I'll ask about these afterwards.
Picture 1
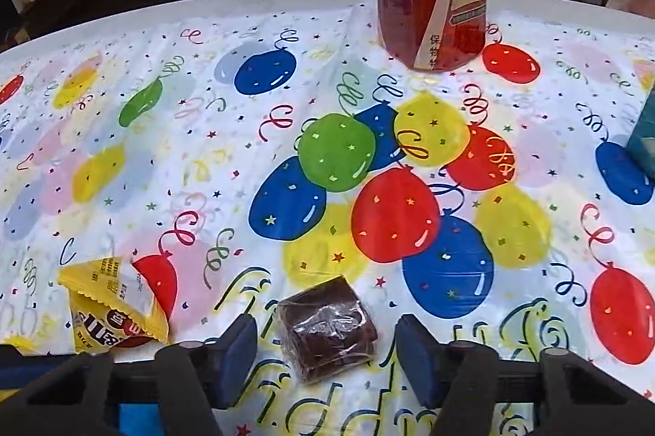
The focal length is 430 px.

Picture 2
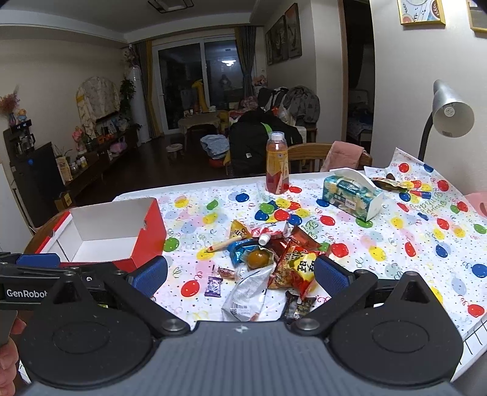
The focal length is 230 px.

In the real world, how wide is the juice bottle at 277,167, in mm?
About 67 mm
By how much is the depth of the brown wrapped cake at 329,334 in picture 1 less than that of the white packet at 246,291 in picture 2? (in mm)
214 mm
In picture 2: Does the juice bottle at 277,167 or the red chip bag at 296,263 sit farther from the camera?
The juice bottle
